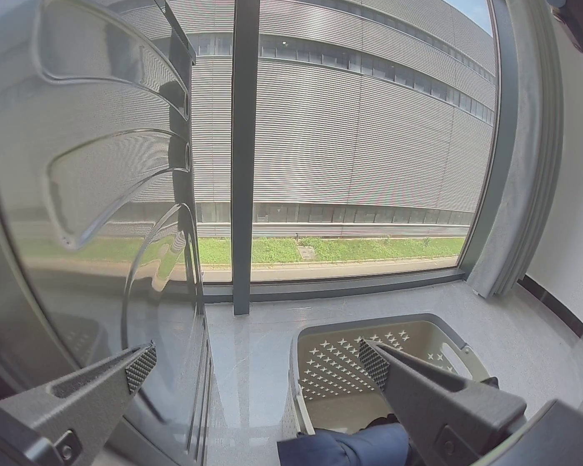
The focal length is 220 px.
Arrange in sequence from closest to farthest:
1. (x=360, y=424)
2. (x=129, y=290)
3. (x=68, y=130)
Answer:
1. (x=68, y=130)
2. (x=129, y=290)
3. (x=360, y=424)

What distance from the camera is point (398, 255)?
1170 millimetres

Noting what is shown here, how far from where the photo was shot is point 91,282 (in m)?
0.087

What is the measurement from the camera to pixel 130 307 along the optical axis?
13.1cm

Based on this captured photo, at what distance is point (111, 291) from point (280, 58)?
860mm

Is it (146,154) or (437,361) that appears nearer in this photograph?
(146,154)

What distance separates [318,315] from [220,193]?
65.1 centimetres

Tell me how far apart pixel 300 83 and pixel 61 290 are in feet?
2.854

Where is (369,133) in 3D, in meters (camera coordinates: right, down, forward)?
(0.330, -0.409, 0.845)

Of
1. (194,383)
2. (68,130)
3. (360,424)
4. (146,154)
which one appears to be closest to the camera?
(68,130)

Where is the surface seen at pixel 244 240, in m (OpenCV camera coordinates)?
(-0.158, 0.027, 0.720)

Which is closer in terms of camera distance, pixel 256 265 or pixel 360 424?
pixel 360 424

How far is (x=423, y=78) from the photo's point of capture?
2.596 ft

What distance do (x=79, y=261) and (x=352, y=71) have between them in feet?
3.201

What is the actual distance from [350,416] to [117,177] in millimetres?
749

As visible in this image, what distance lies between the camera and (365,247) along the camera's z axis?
108.5cm

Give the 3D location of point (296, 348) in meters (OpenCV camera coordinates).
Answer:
(0.013, 0.198, 0.346)

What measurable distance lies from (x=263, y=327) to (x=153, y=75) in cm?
84.5

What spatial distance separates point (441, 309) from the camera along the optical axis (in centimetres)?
100.6

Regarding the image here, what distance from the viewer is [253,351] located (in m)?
0.700

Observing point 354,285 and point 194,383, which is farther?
point 354,285

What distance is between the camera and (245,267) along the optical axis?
0.764m

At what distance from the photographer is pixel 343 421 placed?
0.493m
